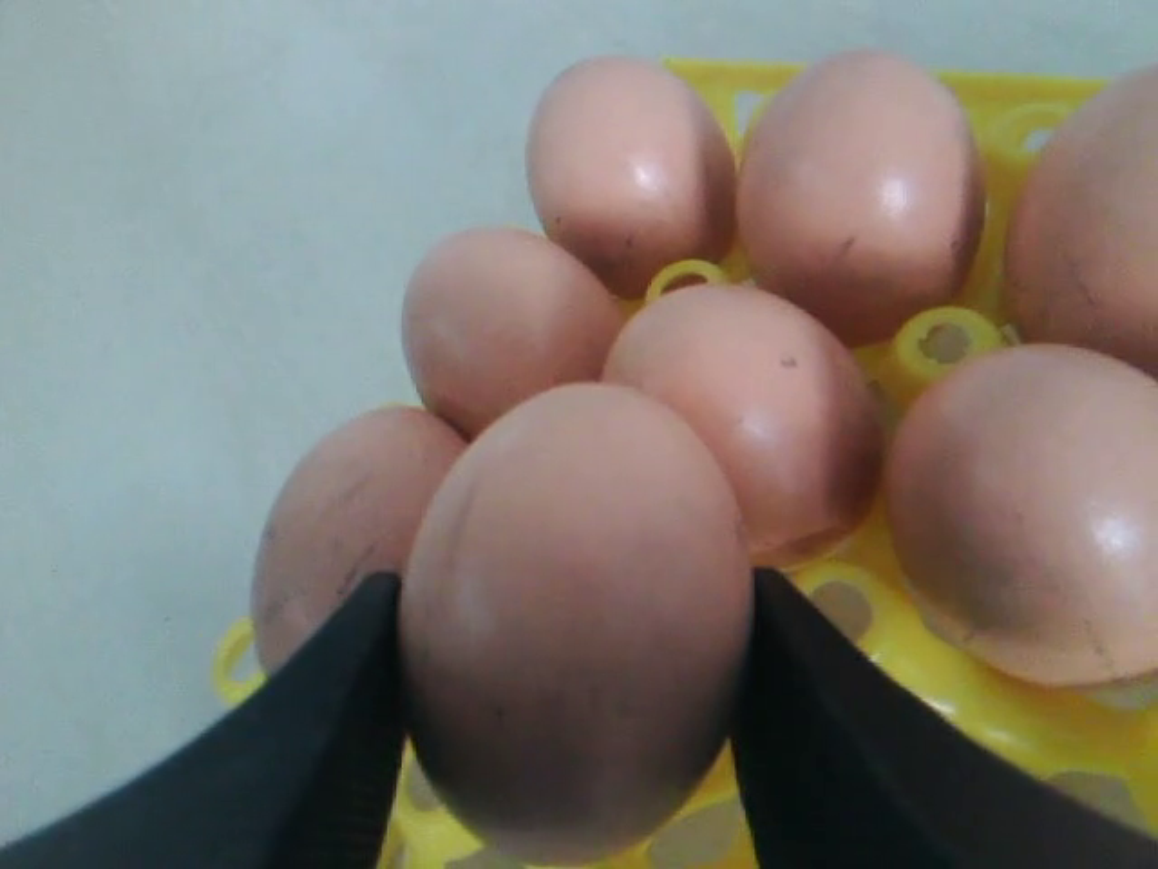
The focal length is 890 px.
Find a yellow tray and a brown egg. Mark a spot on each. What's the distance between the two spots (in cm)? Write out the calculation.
Yellow tray: pixel (941, 337), depth: about 14.7 cm
Brown egg: pixel (576, 625), depth: about 9.2 cm
Difference in the image plane: about 6.8 cm
Depth difference = 14.7 - 9.2 = 5.5 cm
Total distance = sqrt(difference in the image plane^2 + depth difference^2) = sqrt(6.8^2 + 5.5^2) = 8.7 cm
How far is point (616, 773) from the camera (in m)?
0.093
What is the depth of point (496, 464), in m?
0.102
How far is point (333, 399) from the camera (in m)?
0.265
